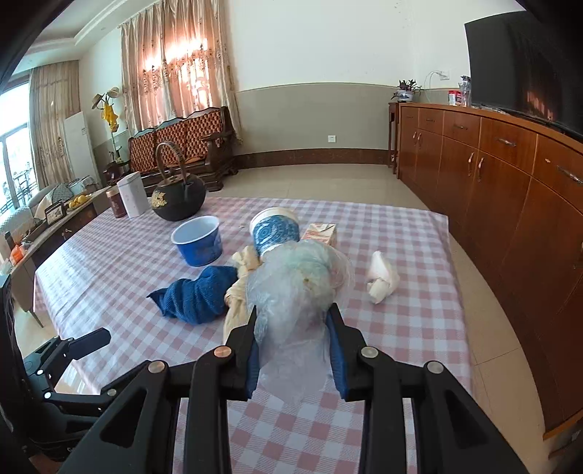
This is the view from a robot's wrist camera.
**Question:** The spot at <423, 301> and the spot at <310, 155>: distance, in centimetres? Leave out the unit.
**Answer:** 249.3

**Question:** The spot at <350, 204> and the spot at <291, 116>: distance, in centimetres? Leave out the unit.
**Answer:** 222.4

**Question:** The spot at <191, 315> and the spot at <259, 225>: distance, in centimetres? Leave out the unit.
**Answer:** 14.8

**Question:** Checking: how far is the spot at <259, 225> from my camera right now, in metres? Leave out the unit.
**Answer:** 0.302

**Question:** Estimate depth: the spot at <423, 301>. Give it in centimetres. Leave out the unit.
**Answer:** 23.0

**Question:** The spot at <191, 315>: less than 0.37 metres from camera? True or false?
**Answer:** True

